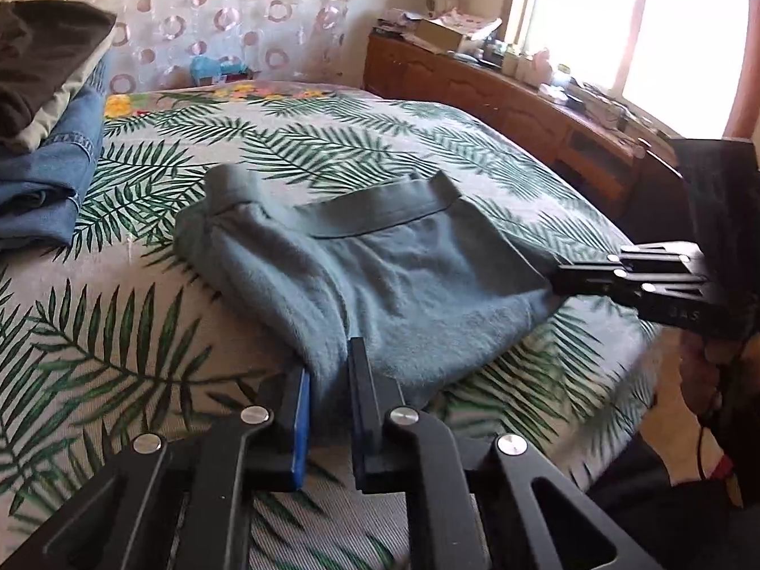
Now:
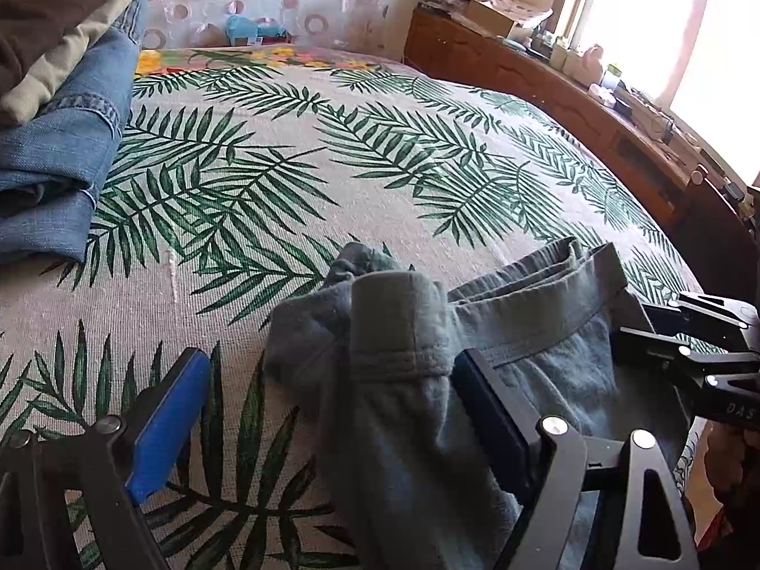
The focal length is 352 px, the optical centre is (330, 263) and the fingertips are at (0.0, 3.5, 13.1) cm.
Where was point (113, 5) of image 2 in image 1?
[85, 67]
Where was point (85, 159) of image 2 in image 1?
[71, 175]
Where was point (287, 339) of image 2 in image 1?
[199, 277]
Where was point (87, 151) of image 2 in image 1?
[73, 171]
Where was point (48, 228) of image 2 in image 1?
[47, 221]
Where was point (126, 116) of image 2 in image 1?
[99, 150]
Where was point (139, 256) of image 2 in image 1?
[108, 239]
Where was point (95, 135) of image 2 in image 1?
[78, 160]
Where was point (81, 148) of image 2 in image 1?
[69, 168]
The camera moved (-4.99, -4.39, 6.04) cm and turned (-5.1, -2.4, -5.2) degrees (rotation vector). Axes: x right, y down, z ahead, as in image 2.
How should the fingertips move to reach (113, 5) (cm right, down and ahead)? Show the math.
Same point in image 1: (85, 67)
Lens distortion: too large to triangulate
Depth ≈ 13.5 cm
Right of the camera ≈ -12.9 cm
Down from the camera ≈ -15.3 cm
Offset = (right, down, depth) - fingertips = (-12.9, -15.3, 13.5) - (0.0, 3.5, 13.1) = (-12.9, -18.8, 0.4) cm
Between the fingers? no
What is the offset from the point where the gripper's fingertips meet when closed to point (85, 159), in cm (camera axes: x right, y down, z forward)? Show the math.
Same point in image 1: (71, 175)
Lens distortion: too large to triangulate
Depth ≈ 12.4 cm
Right of the camera ≈ -10.9 cm
Down from the camera ≈ -4.7 cm
Offset = (right, down, depth) - fingertips = (-10.9, -4.7, 12.4) - (0.0, 3.5, 13.1) = (-10.9, -8.2, -0.7) cm
Between the fingers? no
